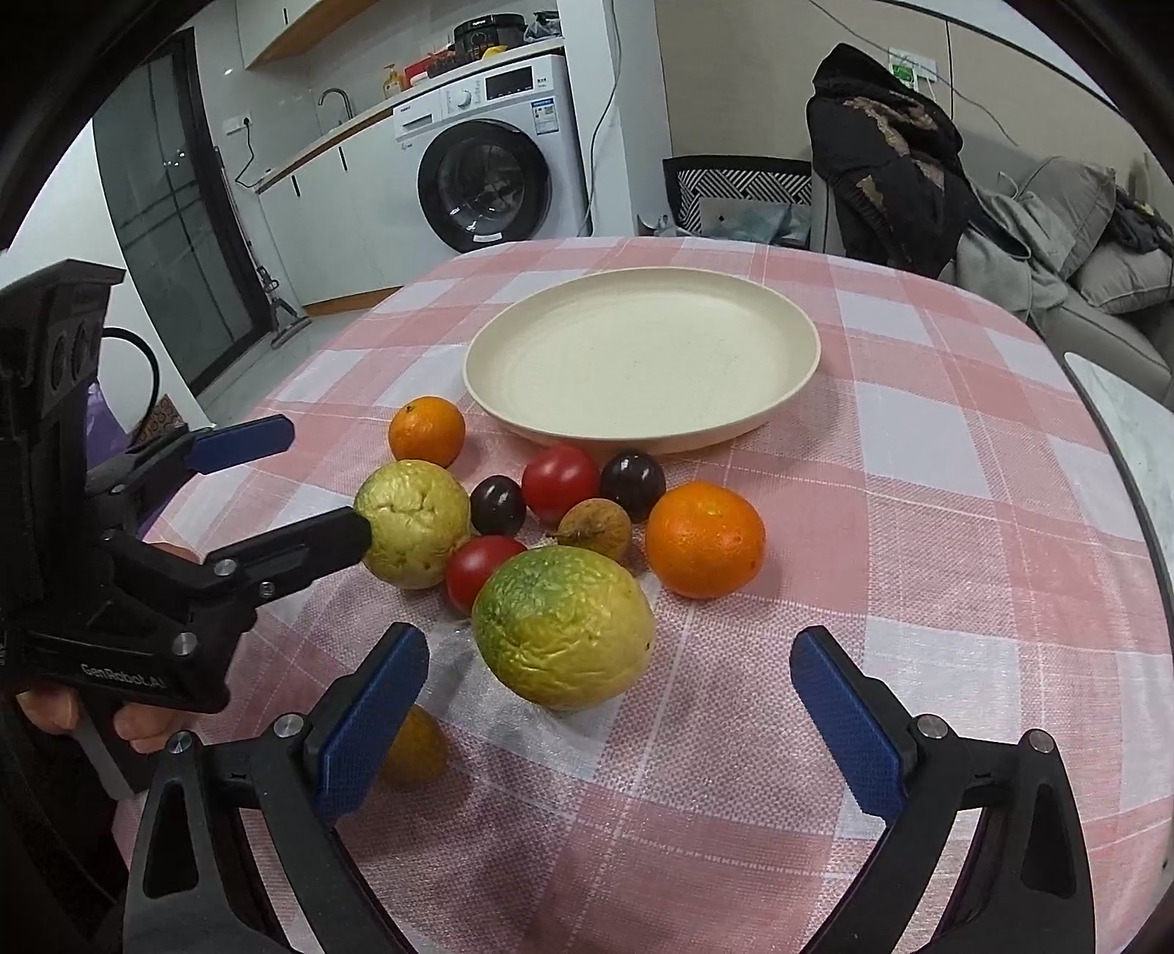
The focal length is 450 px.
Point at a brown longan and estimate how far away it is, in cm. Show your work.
Position in the image: (596, 530)
Edge pixels: (564, 515), (632, 537)
Span in the image = sqrt((632 - 564)**2 + (537 - 515)**2) = 71 px
Physical span ~ 2.5 cm
Depth = focal length * physical span / span in the image = 450 * 2.5 / 71 = 15.8 cm
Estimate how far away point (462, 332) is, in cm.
32.0
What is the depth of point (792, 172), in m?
1.149
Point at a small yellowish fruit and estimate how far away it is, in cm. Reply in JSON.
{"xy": [419, 749], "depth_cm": 10.8}
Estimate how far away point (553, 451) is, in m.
0.167
